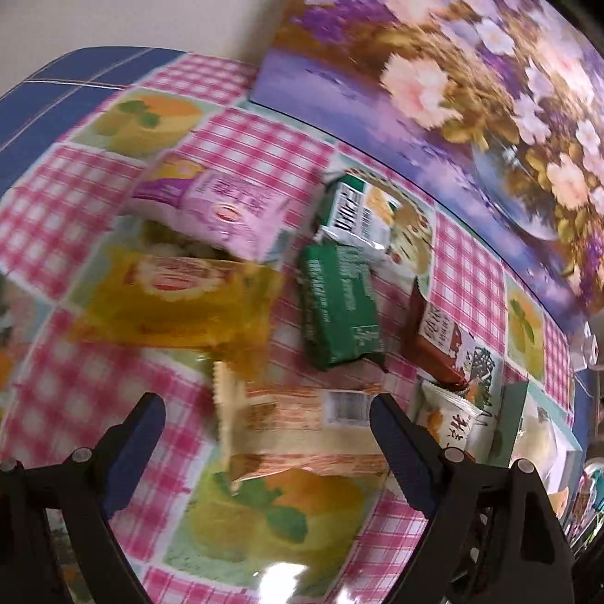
Can you tell whether the yellow packet near column 208, row 305 is broader than 10 cm? Yes or no?
Answer: No.
Quick one: depth of the pink packet near column 219, row 208 in centimetres? A rough figure will do. Just the number.
Answer: 16
How far are the pink packet near column 219, row 208 and the dark green packet near column 337, row 300 from each other in centimetres? A rough figure will do. Just the number.
Answer: 9
distance from camera to the dark green packet near column 337, row 300 in centimetres? A rough figure will do. Just the number.
Answer: 16
